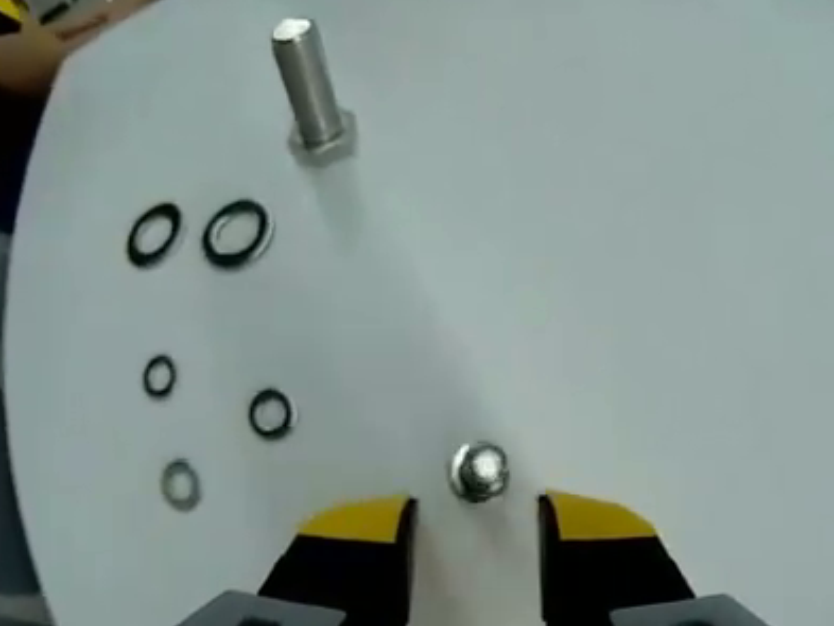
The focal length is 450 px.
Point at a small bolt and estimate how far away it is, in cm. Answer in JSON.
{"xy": [480, 470], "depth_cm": 14.0}
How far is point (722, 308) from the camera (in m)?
0.17
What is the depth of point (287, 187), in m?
0.19
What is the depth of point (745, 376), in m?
0.15
